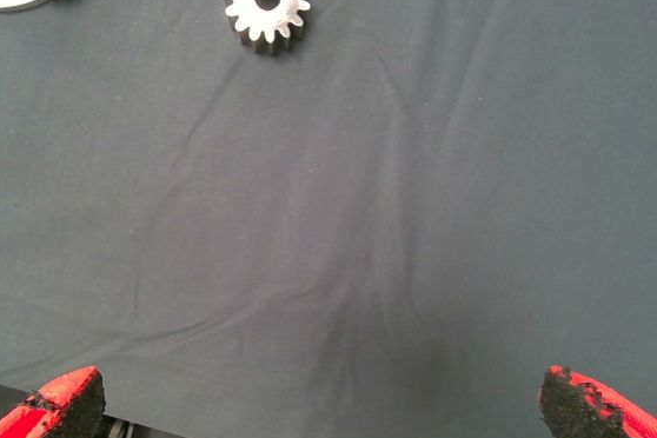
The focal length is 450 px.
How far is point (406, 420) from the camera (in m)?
0.356
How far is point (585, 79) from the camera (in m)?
0.305
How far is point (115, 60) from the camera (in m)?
0.295
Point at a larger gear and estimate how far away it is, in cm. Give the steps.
Pixel: (266, 12)
Edge pixels: (230, 20), (305, 20)
Size in the image = 305 - 230 = 75 px
Real size ≈ 4.6 cm
Distance from the camera = focal length × real size / size in the image = 450 × 4.6 / 75 = 27.6 cm
